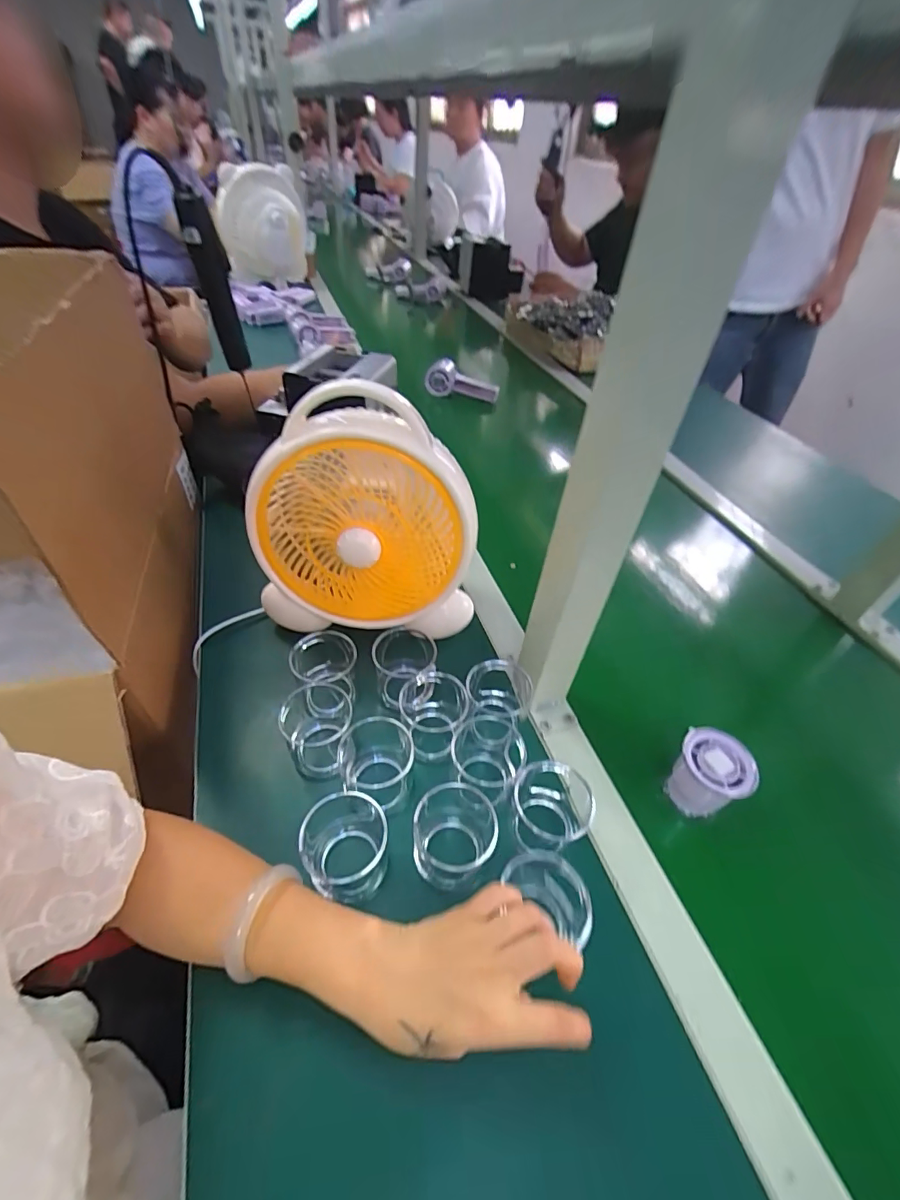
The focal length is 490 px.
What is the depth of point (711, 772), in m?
0.391
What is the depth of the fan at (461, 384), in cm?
102.9
